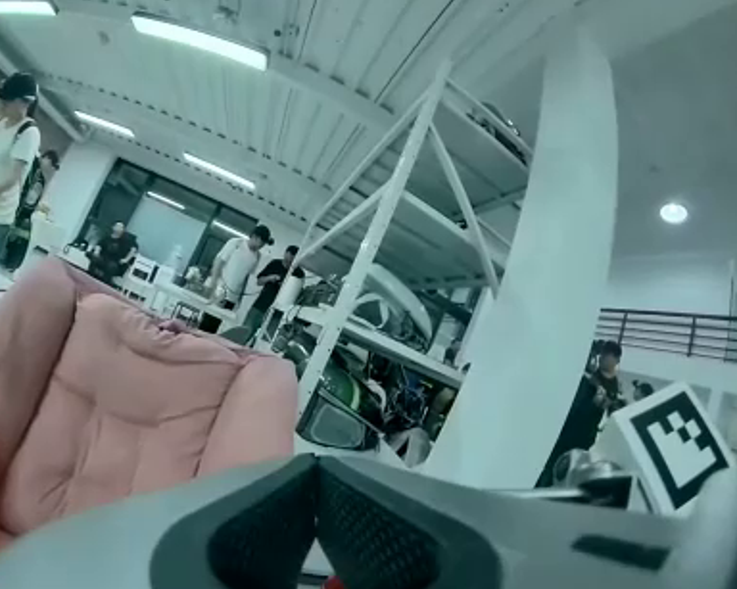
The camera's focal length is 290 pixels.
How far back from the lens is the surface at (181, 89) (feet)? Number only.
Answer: 9.0
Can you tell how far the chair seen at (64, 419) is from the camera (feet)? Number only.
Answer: 1.1
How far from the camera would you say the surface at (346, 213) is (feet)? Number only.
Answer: 7.4
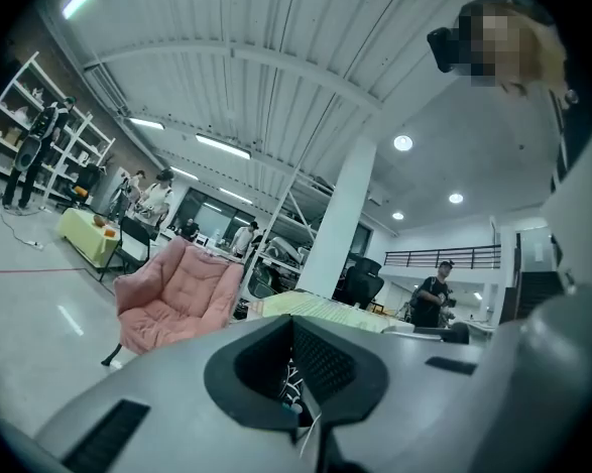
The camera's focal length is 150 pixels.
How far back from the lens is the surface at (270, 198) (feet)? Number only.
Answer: 16.6
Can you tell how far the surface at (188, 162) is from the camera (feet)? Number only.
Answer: 14.4
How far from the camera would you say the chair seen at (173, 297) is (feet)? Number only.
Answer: 2.8
